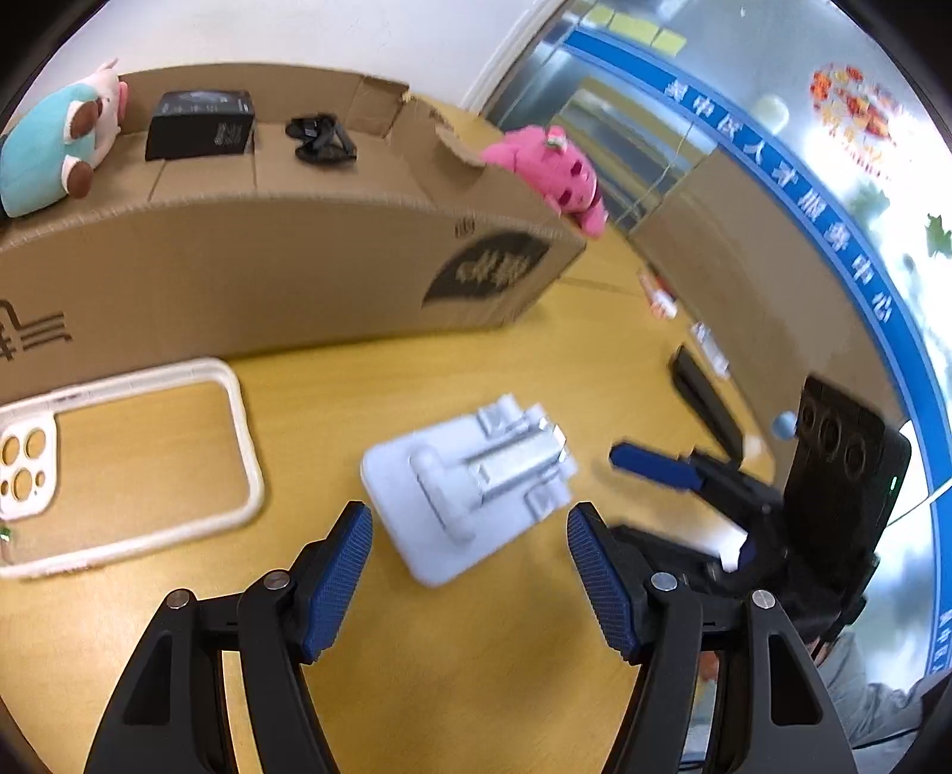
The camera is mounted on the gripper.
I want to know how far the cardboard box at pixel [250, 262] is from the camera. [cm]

10.6

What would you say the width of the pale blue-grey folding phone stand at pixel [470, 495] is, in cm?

5.8

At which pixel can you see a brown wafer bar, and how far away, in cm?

Not in this picture.

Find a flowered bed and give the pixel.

No flowered bed in this image.

